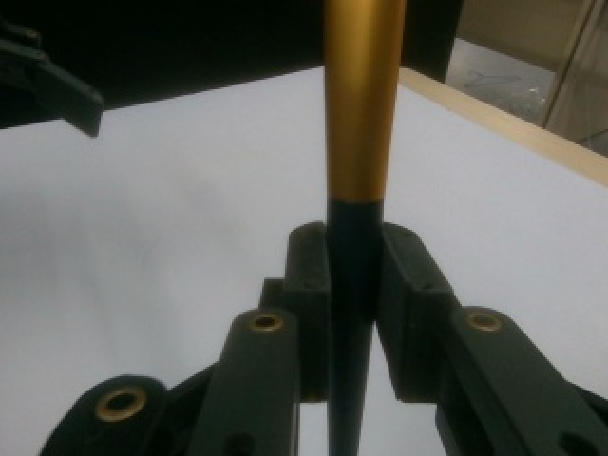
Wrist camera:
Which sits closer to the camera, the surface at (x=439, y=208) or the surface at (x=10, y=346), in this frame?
The surface at (x=10, y=346)

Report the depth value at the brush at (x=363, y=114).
2.9 inches

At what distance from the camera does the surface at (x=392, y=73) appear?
2.8 inches

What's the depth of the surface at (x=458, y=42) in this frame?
102.0 inches

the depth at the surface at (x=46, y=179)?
14.7 inches

